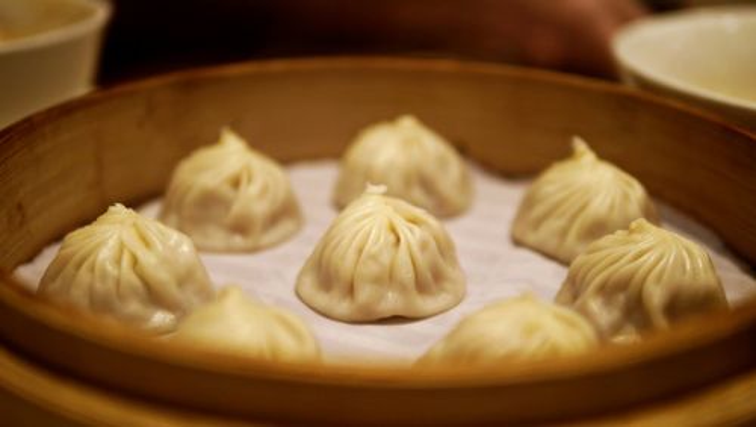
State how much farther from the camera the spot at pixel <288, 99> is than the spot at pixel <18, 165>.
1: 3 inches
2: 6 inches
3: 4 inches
3: 4 inches

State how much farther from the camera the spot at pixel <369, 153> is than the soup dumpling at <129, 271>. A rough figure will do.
3 inches.

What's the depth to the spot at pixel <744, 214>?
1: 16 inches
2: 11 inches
1: 16 inches

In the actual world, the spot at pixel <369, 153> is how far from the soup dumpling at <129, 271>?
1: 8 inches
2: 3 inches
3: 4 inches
3: 4 inches

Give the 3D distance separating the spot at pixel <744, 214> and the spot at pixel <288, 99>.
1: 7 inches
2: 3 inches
1: 7 inches

